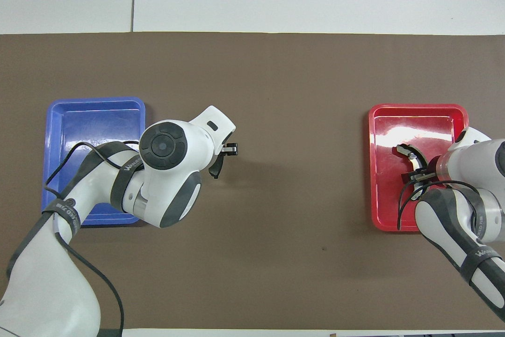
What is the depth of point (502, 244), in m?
0.839
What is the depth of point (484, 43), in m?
0.893
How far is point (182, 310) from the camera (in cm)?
81.4
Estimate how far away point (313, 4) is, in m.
0.916
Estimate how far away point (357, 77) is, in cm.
88.7
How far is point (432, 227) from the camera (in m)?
0.545
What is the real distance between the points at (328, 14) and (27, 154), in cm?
91.9
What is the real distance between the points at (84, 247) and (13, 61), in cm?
56.5
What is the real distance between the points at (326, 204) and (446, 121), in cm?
40.2
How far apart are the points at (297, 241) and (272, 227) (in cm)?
7.3
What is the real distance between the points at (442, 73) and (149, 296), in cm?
98.4
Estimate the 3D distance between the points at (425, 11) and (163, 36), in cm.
74.6
